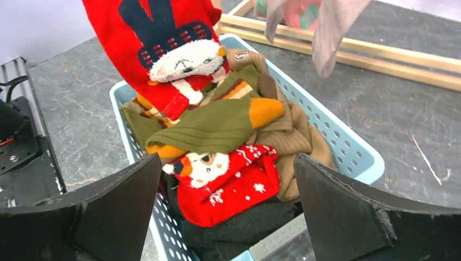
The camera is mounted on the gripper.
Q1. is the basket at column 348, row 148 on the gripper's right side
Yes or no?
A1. yes

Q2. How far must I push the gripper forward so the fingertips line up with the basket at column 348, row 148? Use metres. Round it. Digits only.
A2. 0.06

